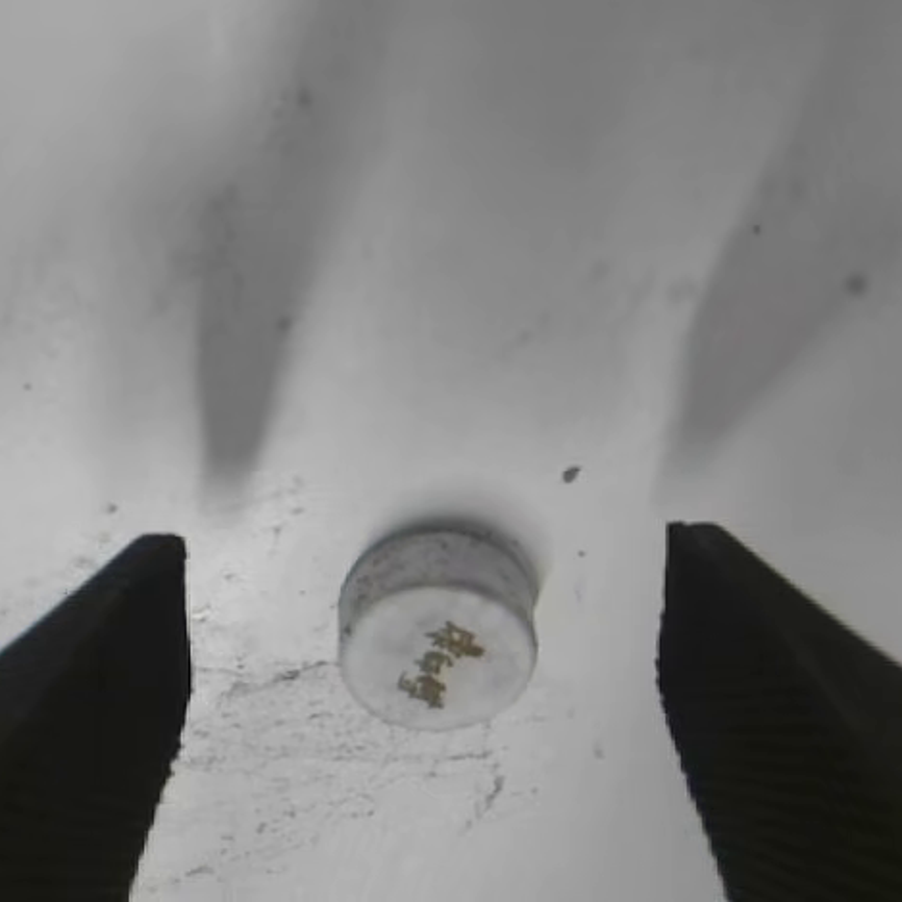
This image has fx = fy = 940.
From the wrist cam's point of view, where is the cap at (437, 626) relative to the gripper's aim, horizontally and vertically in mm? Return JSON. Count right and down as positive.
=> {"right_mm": 1, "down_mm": 9}
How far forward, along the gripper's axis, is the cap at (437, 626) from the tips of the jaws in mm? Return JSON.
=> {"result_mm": 7}
